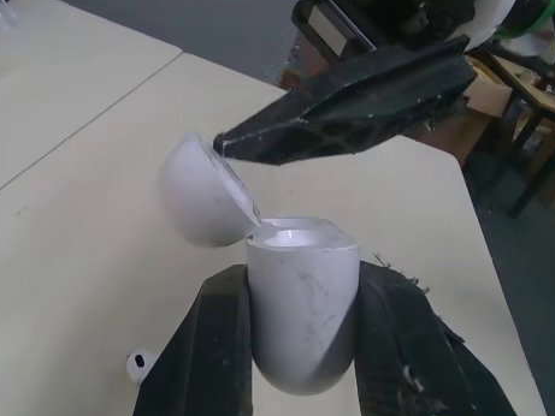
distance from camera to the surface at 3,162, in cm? 33.1 centimeters
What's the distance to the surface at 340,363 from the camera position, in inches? 3.1 inches
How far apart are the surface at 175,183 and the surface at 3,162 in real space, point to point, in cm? 30.2 centimeters
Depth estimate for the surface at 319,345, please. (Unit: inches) 3.1 inches
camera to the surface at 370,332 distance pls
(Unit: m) 0.076 meters
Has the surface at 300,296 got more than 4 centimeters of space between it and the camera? Yes
